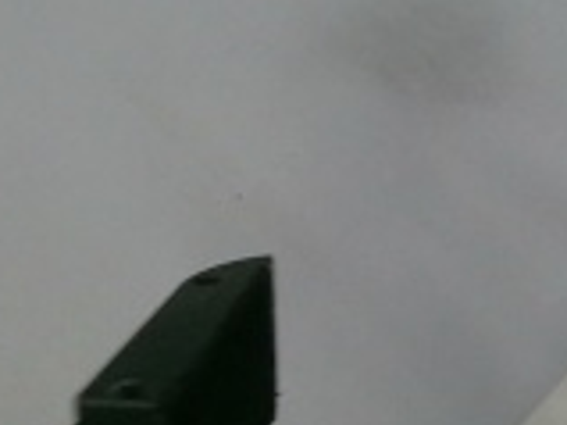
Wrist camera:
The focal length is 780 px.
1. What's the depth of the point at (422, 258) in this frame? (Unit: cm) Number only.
23.0
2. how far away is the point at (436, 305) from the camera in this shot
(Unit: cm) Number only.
22.2
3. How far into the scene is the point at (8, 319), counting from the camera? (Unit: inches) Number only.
9.6
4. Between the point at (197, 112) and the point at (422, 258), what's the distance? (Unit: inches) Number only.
3.6
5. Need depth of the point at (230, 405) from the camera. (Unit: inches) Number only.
3.4
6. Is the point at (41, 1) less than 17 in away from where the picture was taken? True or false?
true
